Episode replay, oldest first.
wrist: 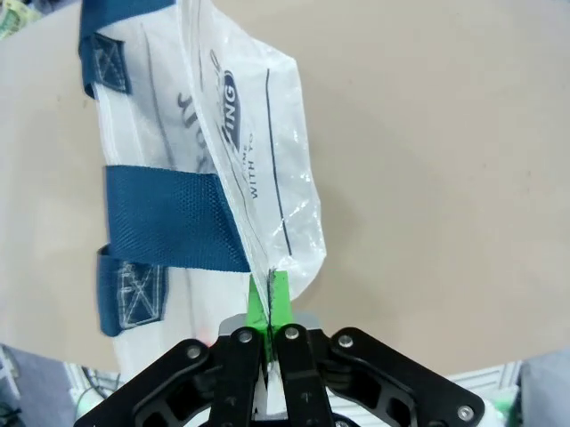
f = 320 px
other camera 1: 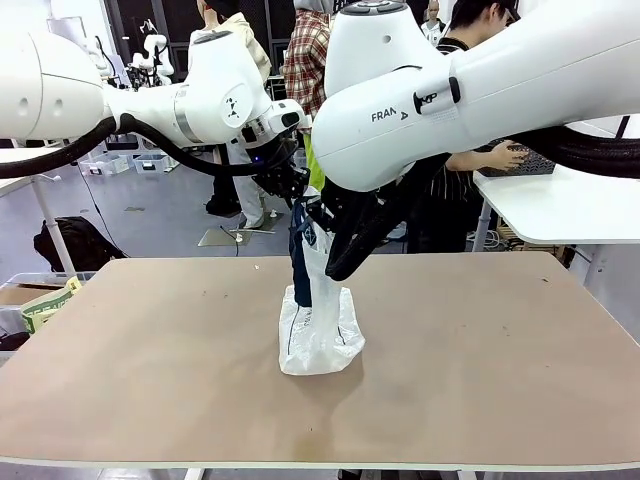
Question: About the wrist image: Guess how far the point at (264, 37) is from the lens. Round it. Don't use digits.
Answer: thirty-six centimetres

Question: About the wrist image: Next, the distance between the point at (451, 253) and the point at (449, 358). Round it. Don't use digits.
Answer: sixteen centimetres

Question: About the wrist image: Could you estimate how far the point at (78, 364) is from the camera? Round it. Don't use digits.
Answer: forty-five centimetres

